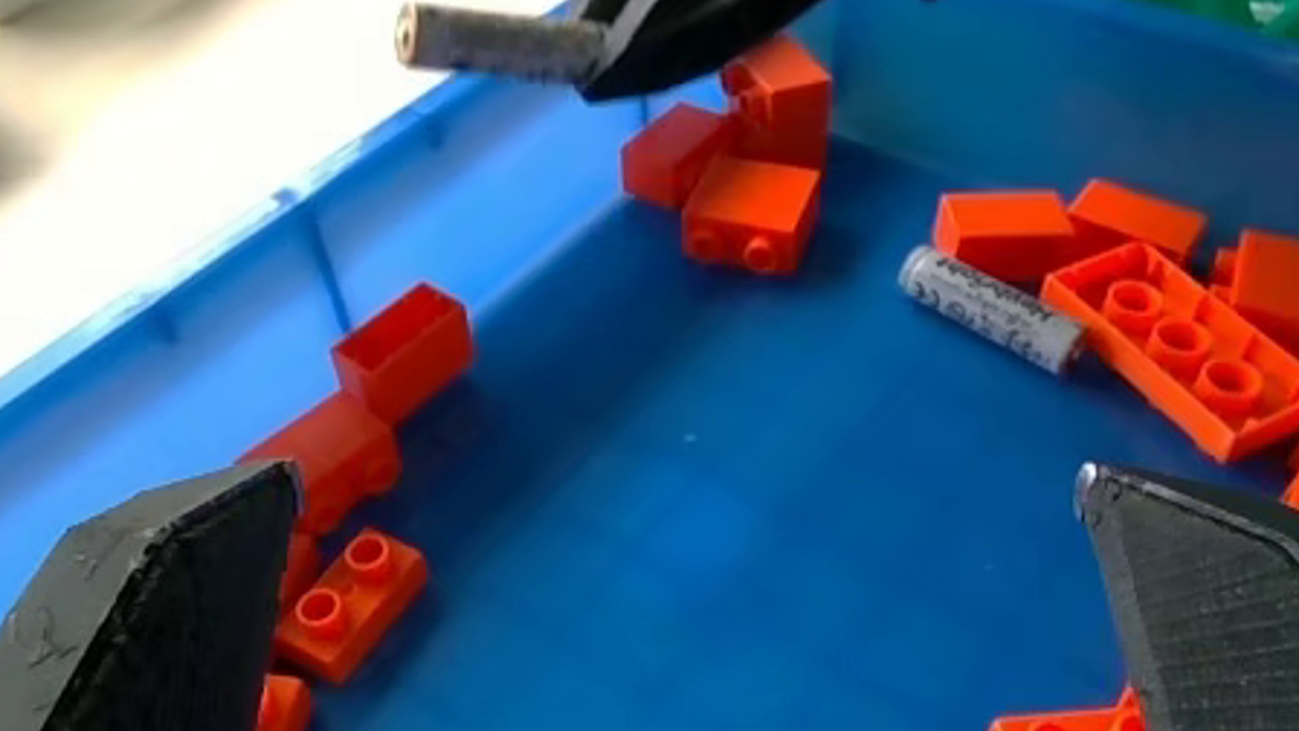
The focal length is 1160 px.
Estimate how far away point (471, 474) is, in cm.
24.9
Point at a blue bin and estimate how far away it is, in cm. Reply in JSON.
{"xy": [752, 540], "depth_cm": 23.3}
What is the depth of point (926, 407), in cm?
25.4
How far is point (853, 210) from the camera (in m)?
0.303
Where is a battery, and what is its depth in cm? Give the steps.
Pixel: (1004, 314)
Opposite edges: (904, 262), (1076, 353)
Size in the image = √((1076 - 904)² + (353 - 262)²) = 195 px
Physical size ≈ 4.5 cm
Depth = focal length × physical size / size in the image = 1160 × 4.5 / 195 = 26.8 cm
